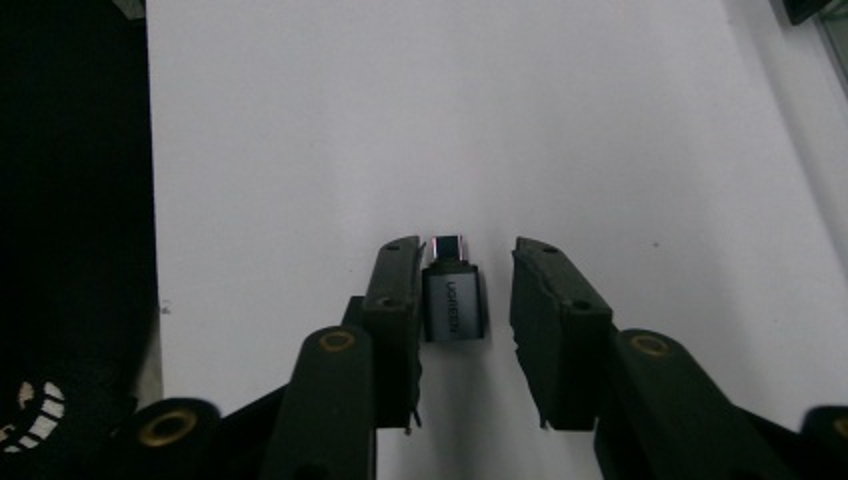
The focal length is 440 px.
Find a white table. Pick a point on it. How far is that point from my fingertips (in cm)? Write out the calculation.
Where the fingertips would meet: pixel (457, 265), depth ≈ 11.2 cm
White table: pixel (501, 121), depth ≈ 12.3 cm
Forward = object depth − fingertip depth = 12.3 − 11.2 = 1.1 cm
Right of the fingertips ≈ 1.3 cm
Down from the fingertips ≈ -4.0 cm
Total distance = √(forward² + right² + down²) = √(1.1² + 1.3² + (-4.0)²) = 4.3 cm
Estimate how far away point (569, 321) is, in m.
0.07
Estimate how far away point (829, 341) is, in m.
0.11
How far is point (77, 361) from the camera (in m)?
0.14
